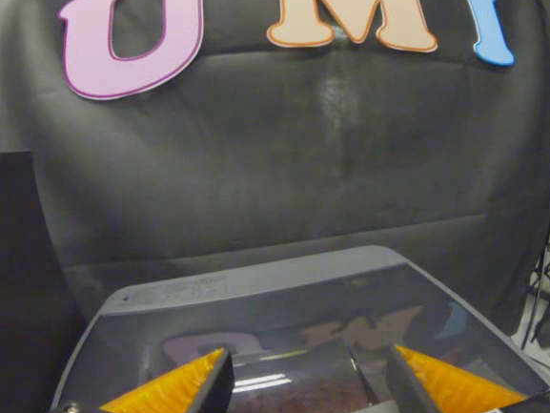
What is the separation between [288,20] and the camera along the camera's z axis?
1.365 feet

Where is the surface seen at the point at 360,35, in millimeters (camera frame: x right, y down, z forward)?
(132, -335, 440)

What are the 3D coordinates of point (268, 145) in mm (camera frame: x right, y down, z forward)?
(-12, -110, 484)

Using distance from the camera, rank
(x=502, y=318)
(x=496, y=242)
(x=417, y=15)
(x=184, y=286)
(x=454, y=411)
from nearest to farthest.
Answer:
(x=454, y=411) < (x=184, y=286) < (x=417, y=15) < (x=496, y=242) < (x=502, y=318)

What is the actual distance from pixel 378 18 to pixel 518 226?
0.632m

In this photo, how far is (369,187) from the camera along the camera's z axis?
523 mm

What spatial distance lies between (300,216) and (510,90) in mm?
591

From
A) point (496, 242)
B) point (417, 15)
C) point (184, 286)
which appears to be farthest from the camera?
point (496, 242)

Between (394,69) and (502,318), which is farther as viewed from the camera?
(502,318)

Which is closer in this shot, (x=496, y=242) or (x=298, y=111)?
(x=298, y=111)

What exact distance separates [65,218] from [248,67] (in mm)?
425

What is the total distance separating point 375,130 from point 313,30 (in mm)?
221

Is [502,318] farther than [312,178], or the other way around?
[502,318]

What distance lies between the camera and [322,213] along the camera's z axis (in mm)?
523

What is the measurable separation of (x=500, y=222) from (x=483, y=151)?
0.669 ft

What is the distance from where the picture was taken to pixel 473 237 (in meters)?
0.580

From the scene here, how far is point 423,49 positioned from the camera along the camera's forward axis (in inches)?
18.35

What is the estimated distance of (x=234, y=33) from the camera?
0.424 m

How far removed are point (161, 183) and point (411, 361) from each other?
454 millimetres

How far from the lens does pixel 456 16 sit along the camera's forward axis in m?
0.463

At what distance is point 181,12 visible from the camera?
1.314ft

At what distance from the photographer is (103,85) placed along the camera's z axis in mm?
426

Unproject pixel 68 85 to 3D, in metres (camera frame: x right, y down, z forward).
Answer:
(-0.367, -0.247, 0.416)
